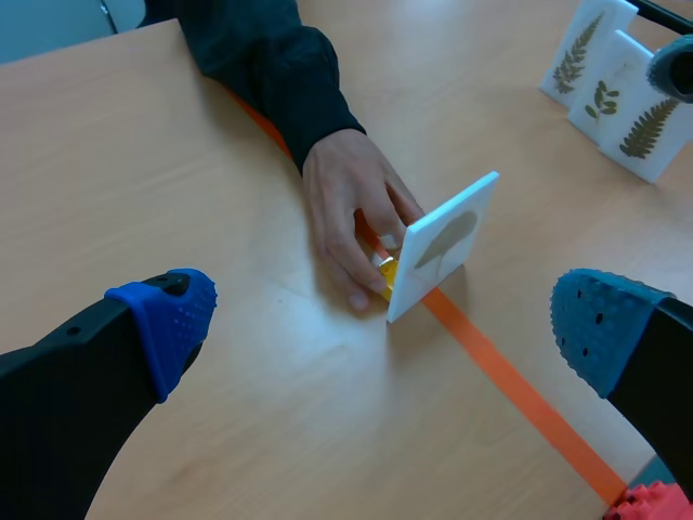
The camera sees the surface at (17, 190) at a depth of 37.5cm.
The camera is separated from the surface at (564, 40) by 45.4cm.
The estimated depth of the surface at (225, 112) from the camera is 43.9cm.
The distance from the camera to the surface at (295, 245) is 35.2cm.
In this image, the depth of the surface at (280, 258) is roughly 34.5cm.
